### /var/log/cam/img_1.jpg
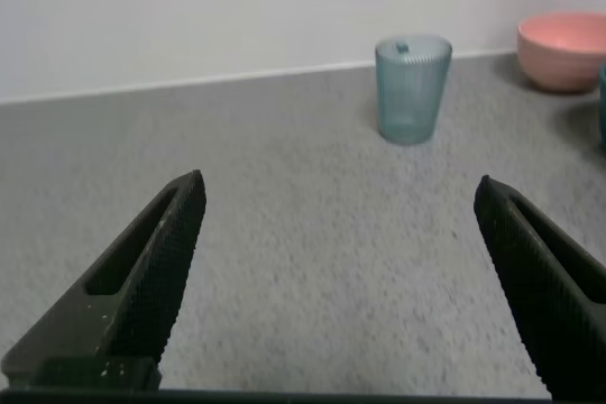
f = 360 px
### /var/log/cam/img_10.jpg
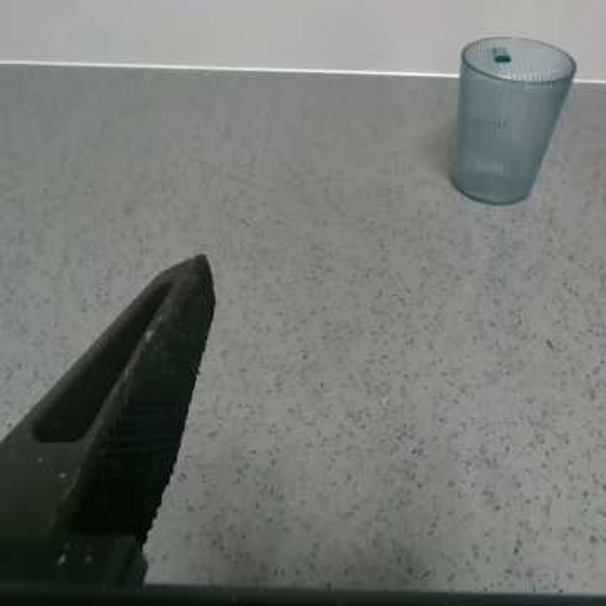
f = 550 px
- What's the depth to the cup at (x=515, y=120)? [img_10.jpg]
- Close to 392 millimeters.
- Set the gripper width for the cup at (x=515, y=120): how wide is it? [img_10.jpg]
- Around 73 millimeters across.
